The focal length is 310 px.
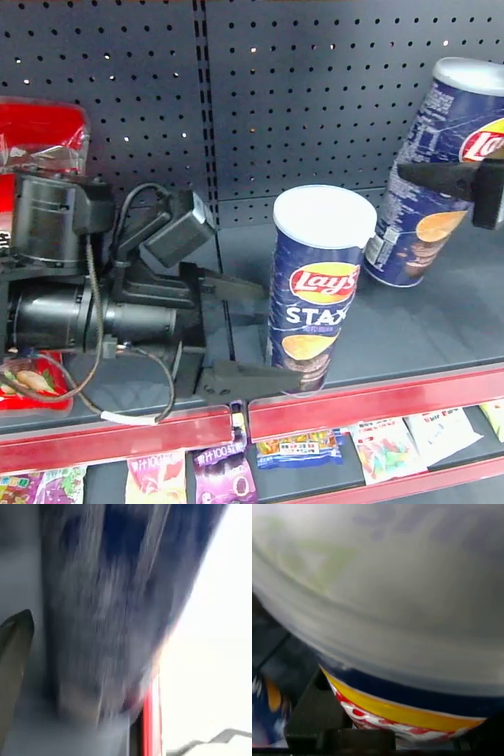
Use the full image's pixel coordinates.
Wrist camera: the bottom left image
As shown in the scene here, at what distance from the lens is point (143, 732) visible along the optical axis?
20.0cm

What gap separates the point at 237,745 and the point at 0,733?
1012 millimetres

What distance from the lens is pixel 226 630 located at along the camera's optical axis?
1.252m

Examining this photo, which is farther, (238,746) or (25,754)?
(238,746)

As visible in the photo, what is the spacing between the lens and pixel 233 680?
1.134 m

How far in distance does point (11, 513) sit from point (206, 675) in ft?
3.158

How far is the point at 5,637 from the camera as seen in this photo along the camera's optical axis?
10.7 cm

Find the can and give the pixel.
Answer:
(112, 573)

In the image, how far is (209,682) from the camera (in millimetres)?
1117

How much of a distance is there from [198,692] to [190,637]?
0.752ft

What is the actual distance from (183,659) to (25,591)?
38.09 inches

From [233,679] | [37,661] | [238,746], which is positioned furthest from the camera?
[233,679]

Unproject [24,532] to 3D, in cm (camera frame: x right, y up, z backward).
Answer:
(-9.3, 8.8, -28.8)

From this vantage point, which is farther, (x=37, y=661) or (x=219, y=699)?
(x=219, y=699)

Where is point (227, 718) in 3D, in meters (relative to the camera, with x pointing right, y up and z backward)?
(0.346, -0.302, -1.046)

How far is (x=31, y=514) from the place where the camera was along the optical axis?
0.305 metres

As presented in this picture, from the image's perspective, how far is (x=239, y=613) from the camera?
1.256 meters

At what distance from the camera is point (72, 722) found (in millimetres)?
195
